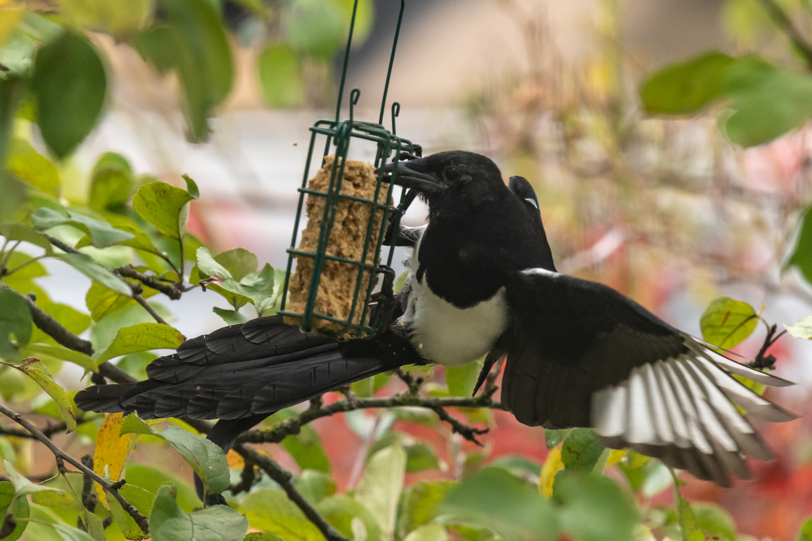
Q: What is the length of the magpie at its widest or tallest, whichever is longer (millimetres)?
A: ~450 millimeters.
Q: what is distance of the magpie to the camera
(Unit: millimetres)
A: ~713 millimeters.
